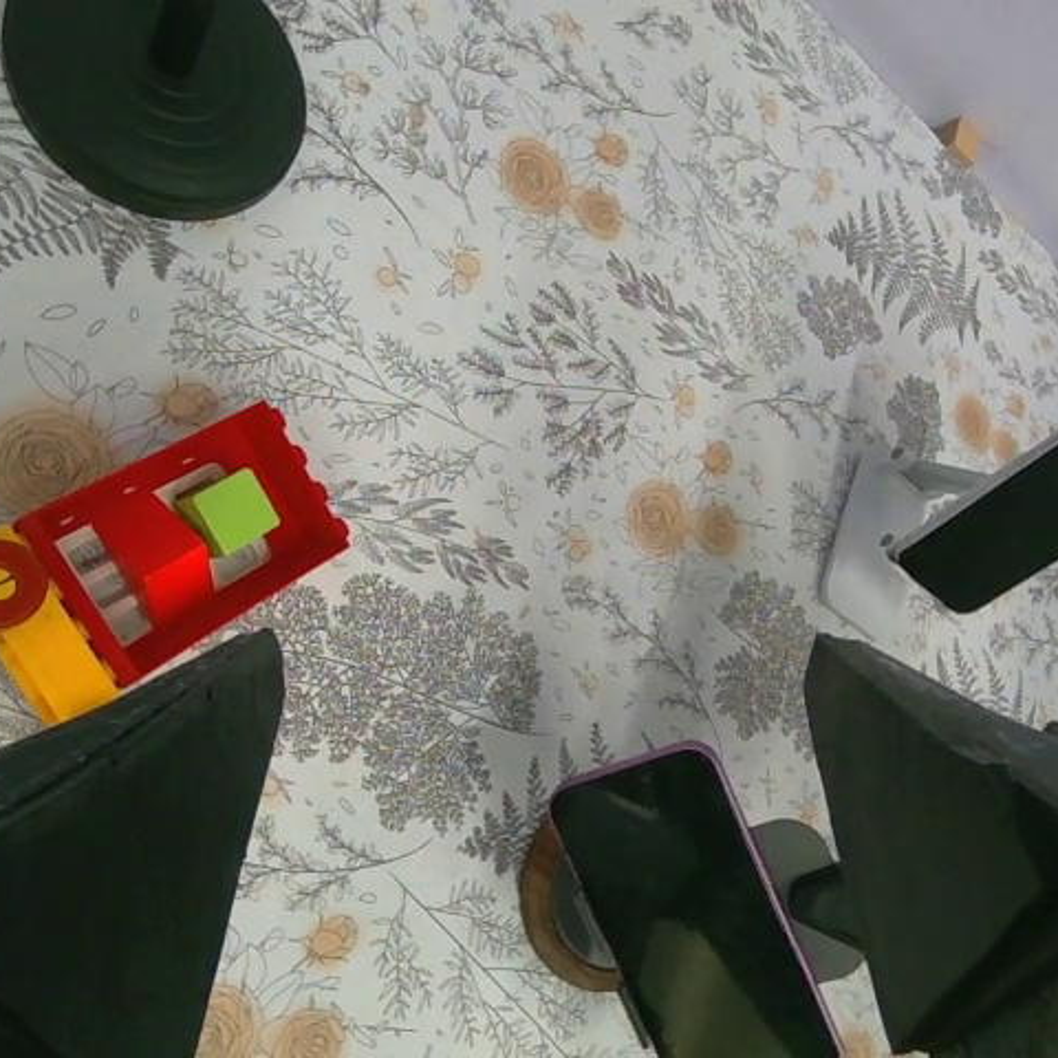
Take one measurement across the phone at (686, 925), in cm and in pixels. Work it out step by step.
True size ≈ 6.6 cm
Endpoints: (613, 957), (771, 890)
Apparent size = √((771 − 613)² + (957 − 890)²) = 172 px
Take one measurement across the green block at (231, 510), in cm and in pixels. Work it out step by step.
True size ≈ 2.7 cm
Endpoints: (198, 530), (263, 493)
Apparent size = √((263 − 198)² + (530 − 493)²) = 75 px
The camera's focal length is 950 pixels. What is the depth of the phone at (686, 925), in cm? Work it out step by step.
Distance = focal length × true size ÷ apparent size = 950 × 6.6 ÷ 172 = 36.5 cm
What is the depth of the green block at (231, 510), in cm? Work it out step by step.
Distance = focal length × true size ÷ apparent size = 950 × 2.7 ÷ 75 = 34.2 cm
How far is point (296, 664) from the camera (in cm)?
38.3
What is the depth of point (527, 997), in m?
0.423
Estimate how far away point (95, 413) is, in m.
0.353
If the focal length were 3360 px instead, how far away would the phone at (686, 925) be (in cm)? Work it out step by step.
Distance = focal length × true size ÷ apparent size = 3360 × 6.6 ÷ 172 = 128.9 cm
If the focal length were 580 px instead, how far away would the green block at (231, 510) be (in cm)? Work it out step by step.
Distance = focal length × true size ÷ apparent size = 580 × 2.7 ÷ 75 = 20.9 cm
